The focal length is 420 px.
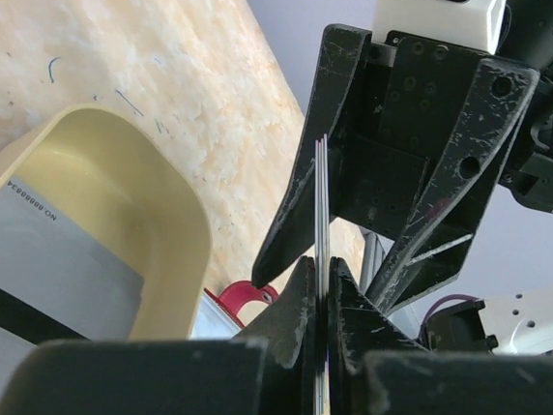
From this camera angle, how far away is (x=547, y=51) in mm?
213

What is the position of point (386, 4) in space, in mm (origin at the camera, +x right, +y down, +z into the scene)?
(49, -91, 183)

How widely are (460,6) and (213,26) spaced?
345 millimetres

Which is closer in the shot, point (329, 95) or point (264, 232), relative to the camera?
point (329, 95)

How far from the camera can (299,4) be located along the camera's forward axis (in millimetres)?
646

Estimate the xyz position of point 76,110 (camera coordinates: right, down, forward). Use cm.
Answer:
(-8.5, -4.1, 18.9)

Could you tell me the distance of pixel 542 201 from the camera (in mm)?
258

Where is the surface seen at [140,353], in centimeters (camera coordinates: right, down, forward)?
(-1.1, 1.2, 3.4)

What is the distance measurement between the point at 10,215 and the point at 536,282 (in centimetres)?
80.7

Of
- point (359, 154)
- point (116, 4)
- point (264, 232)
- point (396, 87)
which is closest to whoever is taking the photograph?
point (396, 87)

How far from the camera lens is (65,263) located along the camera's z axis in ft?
0.659

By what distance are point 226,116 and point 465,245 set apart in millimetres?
280

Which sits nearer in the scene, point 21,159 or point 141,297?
point 21,159

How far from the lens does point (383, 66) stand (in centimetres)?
18.8

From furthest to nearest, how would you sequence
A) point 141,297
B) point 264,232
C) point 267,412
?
1. point 264,232
2. point 141,297
3. point 267,412

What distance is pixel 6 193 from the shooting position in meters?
0.189

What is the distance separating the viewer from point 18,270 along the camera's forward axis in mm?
181

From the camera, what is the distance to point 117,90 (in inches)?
11.29

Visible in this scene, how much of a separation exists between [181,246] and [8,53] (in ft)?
0.422

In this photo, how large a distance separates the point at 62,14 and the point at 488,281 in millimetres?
763

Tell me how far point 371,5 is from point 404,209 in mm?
517

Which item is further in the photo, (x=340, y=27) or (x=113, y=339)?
(x=113, y=339)

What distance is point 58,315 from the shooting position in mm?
188
